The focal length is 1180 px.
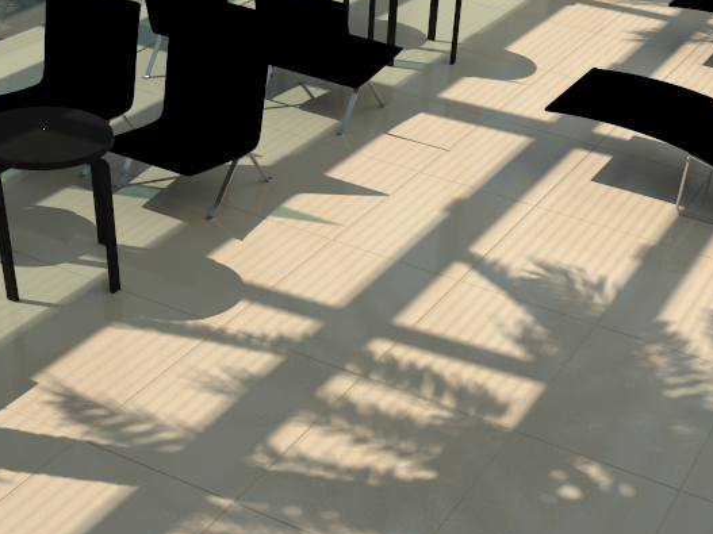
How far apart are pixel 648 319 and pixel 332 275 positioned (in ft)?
5.80

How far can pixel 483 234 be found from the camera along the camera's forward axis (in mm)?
7219

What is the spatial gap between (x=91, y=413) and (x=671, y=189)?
14.1 feet

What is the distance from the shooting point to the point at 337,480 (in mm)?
5118

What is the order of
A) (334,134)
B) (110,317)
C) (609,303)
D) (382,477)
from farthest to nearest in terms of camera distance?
1. (334,134)
2. (609,303)
3. (110,317)
4. (382,477)

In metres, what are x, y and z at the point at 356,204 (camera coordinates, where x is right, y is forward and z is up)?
(0.00, 7.46, 0.37)

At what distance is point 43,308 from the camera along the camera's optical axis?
622cm

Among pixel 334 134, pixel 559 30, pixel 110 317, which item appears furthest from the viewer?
pixel 559 30

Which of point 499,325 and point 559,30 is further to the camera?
point 559,30

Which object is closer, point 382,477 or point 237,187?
point 382,477

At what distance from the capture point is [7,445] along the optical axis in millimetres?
5222

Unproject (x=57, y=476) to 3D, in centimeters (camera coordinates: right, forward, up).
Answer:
(-128, 505, -90)

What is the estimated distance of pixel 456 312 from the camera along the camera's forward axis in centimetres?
641

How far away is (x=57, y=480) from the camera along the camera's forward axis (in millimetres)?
5027

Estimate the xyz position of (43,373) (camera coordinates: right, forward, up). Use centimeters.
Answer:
(-149, 571, -51)

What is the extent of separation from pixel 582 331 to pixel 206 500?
2.39m

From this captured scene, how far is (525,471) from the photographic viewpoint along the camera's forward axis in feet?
17.2

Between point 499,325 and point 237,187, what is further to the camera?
point 237,187

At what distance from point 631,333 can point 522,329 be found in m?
0.59

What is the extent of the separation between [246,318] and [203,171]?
1.12 metres

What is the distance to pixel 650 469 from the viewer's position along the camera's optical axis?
5297mm

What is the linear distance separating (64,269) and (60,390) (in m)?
1.14

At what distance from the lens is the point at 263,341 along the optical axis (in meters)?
6.06
